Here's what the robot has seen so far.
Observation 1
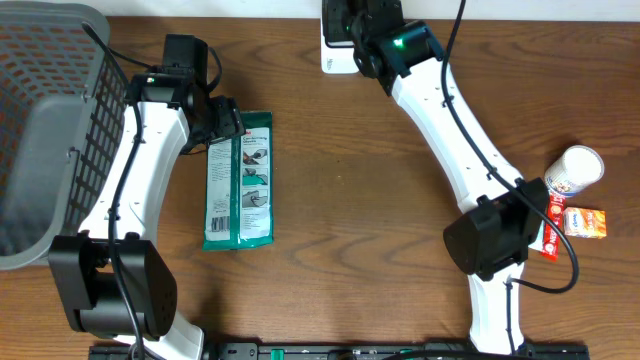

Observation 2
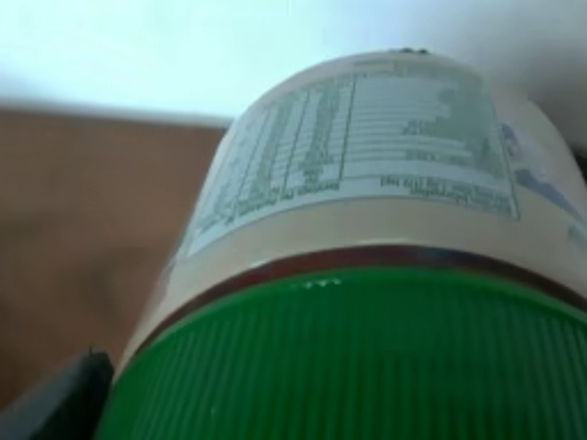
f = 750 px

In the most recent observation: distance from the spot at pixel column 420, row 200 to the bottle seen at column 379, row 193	0.5 cm
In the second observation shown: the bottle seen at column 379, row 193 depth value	8.1 cm
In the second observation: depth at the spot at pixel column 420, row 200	7.9 cm
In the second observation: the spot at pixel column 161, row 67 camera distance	41.8 cm
